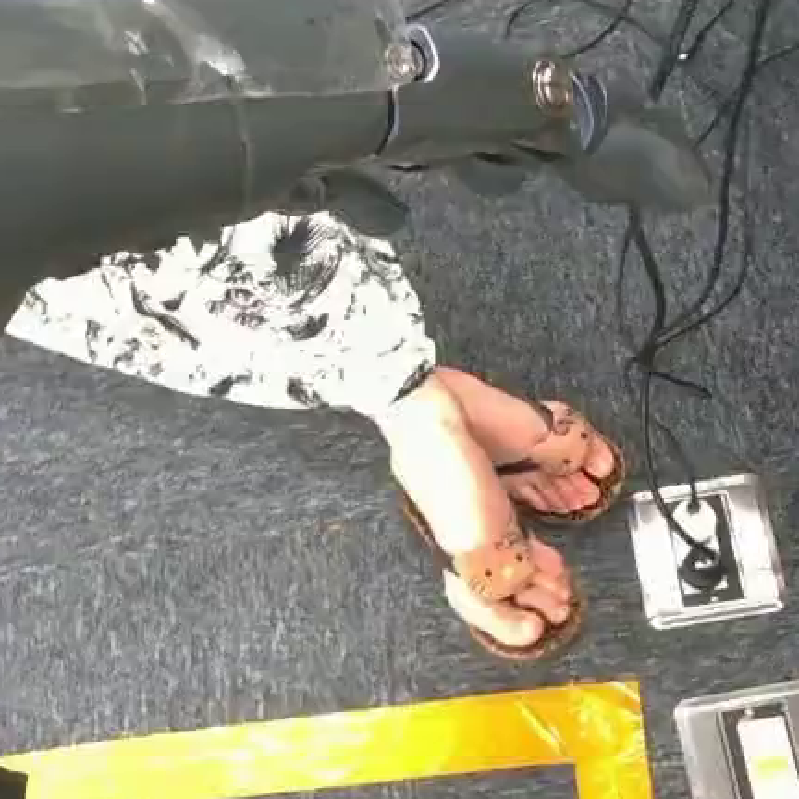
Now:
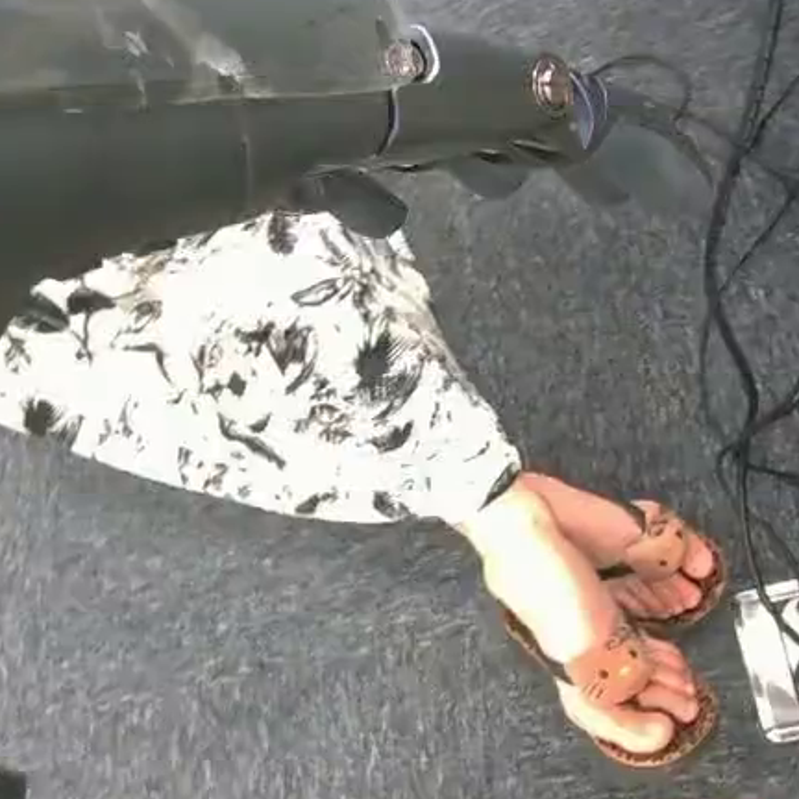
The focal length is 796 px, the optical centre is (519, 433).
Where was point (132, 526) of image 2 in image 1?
[34, 399]
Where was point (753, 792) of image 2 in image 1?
[632, 672]
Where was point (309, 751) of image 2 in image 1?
[216, 625]
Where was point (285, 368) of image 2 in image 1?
[200, 248]
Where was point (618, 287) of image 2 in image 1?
[544, 190]
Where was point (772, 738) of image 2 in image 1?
[654, 625]
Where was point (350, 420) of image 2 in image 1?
[265, 306]
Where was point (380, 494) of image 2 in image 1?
[293, 381]
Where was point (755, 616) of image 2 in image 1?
[648, 515]
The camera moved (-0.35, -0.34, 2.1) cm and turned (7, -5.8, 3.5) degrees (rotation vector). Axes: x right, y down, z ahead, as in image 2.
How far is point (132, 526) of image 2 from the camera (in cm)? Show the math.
Match in image 1: (34, 399)
Lens distortion: small
Corrected for the turn = (34, 399) rotated by (-7, 5.8, -3.5) degrees = (138, 522)
Disparity in x = 138 - 132 = 6 px, too small to triangulate
Depth ≈ 89.6 cm
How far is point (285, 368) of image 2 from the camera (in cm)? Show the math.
Match in image 1: (200, 248)
Lens distortion: small
Corrected for the turn = (200, 248) rotated by (-7, 5.8, -3.5) degrees = (288, 369)
Disparity in x = 288 - 285 = 3 px, too small to triangulate
Depth ≈ 57.6 cm
